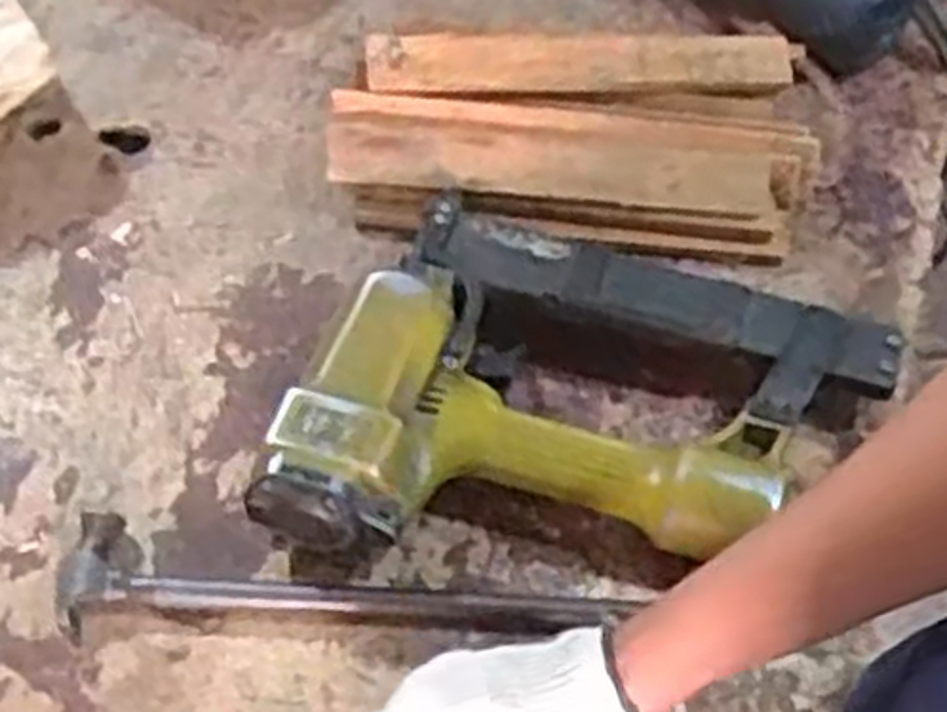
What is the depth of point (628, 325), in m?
0.661
